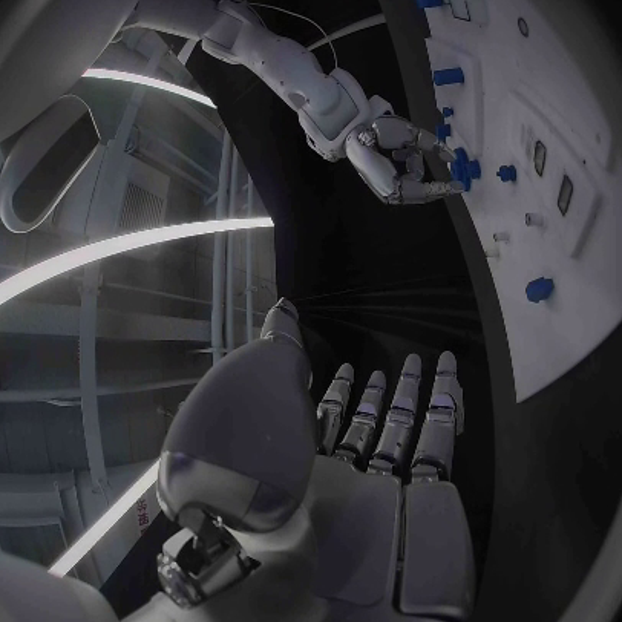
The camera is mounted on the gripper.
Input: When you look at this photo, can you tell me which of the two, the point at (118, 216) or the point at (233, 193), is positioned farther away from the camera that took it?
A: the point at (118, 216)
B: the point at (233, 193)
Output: B: the point at (233, 193)
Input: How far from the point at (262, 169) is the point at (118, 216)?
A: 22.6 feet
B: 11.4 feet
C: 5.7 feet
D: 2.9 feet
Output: C: 5.7 feet
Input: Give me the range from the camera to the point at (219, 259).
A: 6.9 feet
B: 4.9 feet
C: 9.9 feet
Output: A: 6.9 feet
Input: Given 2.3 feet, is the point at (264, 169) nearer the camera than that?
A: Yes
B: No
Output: B: No
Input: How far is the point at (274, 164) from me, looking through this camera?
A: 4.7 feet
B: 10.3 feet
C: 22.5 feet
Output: A: 4.7 feet
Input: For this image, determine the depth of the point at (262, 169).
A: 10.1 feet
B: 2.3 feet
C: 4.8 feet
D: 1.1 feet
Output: C: 4.8 feet
